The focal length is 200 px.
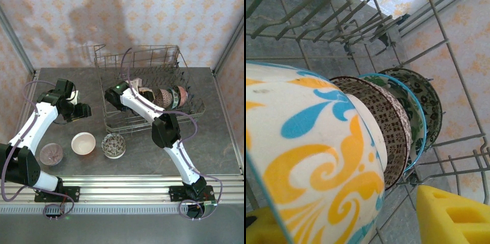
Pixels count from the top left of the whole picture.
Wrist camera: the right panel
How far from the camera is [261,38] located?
25.3cm

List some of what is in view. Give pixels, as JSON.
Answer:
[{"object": "end bowl", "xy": [304, 152]}]

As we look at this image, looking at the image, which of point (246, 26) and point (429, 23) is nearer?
point (246, 26)

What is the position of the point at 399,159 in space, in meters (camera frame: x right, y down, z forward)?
(0.025, 0.029, 0.154)

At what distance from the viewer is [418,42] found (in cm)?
59.3

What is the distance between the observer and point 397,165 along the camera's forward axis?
0.508 ft

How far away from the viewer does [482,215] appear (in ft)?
0.207

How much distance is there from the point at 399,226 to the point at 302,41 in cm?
33.0

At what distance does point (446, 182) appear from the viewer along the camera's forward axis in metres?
0.496

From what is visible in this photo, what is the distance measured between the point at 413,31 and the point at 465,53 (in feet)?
0.585

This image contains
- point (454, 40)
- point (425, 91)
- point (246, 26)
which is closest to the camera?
point (425, 91)

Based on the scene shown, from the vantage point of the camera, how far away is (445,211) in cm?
6.6

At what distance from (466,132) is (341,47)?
392 millimetres

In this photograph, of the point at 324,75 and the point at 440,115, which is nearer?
the point at 440,115

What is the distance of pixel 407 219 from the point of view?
347 mm

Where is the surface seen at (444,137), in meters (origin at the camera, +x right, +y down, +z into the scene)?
(0.222, 0.045, 0.566)

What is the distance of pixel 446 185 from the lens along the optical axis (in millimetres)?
491

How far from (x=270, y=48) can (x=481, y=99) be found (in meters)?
0.481
